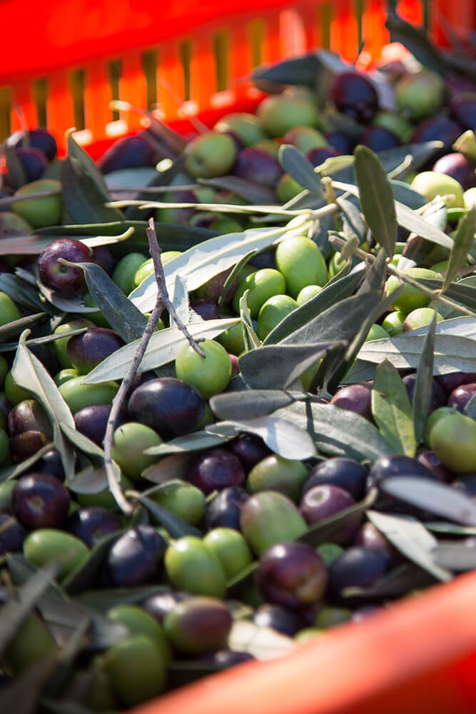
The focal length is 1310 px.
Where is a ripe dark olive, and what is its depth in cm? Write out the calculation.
Pixel: (167, 407)
Endpoints: (129, 399), (203, 414)
Apparent size = sqrt((203 - 129)^2 + (414 - 399)^2) = 76 px
Actual size: about 2.2 cm
Depth = focal length * actual size / apparent size = 1310 * 2.2 / 76 = 37.9 cm
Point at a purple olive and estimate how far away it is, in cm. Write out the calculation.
Pixel: (291, 575)
Endpoints: (255, 571), (327, 579)
Apparent size = sqrt((327 - 255)^2 + (579 - 571)^2) = 72 px
Actual size: about 1.8 cm
Depth = focal length * actual size / apparent size = 1310 * 1.8 / 72 = 32.8 cm
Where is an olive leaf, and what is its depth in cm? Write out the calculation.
Pixel: (208, 261)
Endpoints: (130, 298), (296, 228)
Apparent size = sqrt((296 - 130)^2 + (298 - 228)^2) = 180 px
Actual size: about 6.1 cm
Depth = focal length * actual size / apparent size = 1310 * 6.1 / 180 = 44.4 cm
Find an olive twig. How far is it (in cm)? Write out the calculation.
Pixel: (135, 366)
Endpoints: (115, 501), (152, 218)
Apparent size = sqrt((152 - 115)^2 + (501 - 218)^2) = 285 px
Actual size: about 8.1 cm
Depth = focal length * actual size / apparent size = 1310 * 8.1 / 285 = 37.2 cm
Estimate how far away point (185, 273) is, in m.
0.437
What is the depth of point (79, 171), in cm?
48.5
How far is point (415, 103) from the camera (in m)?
0.584
